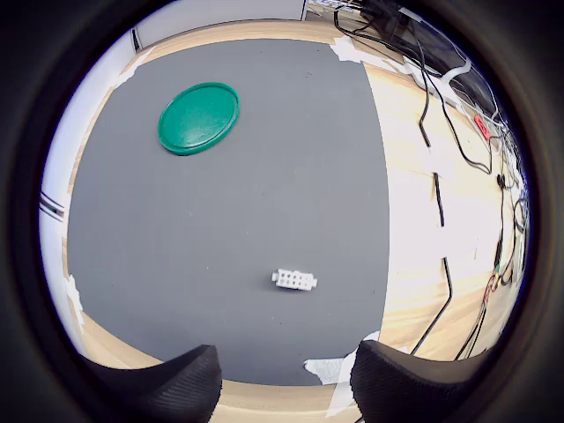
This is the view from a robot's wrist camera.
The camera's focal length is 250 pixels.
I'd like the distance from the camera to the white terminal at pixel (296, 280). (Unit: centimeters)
16.2 cm

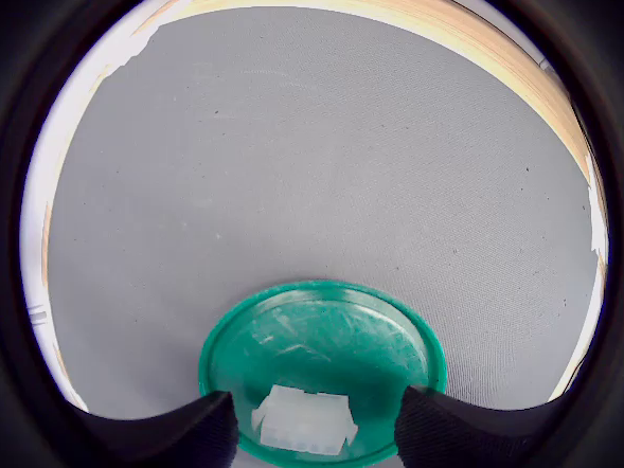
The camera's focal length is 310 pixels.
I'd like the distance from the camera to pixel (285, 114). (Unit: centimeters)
9.4 cm

